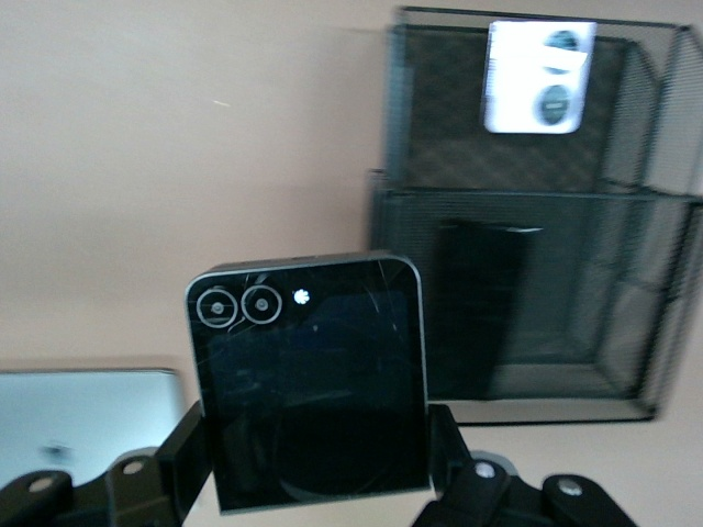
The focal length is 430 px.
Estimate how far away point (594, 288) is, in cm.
48.2
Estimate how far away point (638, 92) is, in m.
0.415
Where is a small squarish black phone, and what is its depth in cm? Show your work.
Location: (309, 343)
Opposite edges: (201, 391), (423, 366)
Size in pixels = sqrt((423 - 201)^2 + (391 - 366)^2) = 223 px
Real size ≈ 7.2 cm
Depth = focal length * real size / size in pixels = 430 * 7.2 / 223 = 13.9 cm
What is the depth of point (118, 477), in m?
0.106
